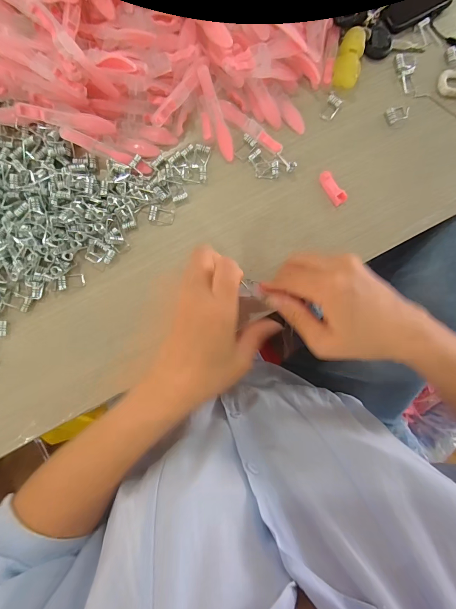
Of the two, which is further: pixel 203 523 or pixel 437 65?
pixel 437 65

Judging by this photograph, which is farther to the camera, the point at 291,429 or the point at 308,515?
the point at 291,429

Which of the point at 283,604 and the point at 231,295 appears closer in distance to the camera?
the point at 283,604

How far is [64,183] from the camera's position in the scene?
0.271m

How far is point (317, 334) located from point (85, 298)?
0.690 ft

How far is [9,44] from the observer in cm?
24.9

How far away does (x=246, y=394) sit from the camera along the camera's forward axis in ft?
1.105

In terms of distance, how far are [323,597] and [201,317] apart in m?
0.175

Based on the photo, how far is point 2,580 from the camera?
0.675ft

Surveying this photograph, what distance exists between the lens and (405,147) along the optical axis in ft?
1.038

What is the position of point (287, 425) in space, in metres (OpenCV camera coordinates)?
(0.052, 0.107, 0.273)

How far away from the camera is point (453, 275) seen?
0.324 m

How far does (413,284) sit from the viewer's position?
0.348 m

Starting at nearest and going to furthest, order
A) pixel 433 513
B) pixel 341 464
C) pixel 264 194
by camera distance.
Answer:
pixel 433 513, pixel 341 464, pixel 264 194

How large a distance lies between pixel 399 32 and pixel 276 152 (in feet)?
0.620

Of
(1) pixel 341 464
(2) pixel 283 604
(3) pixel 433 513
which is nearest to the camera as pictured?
(2) pixel 283 604

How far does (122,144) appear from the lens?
28.6 centimetres

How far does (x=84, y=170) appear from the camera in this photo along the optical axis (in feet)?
0.917

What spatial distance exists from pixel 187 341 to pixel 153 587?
0.140 meters

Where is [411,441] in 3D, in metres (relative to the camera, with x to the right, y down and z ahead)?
(0.390, 0.290, 0.655)

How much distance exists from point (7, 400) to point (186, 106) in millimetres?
317

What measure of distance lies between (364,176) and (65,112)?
0.287 m

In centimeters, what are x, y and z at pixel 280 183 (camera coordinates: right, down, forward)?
(5.2, -11.9, 30.3)
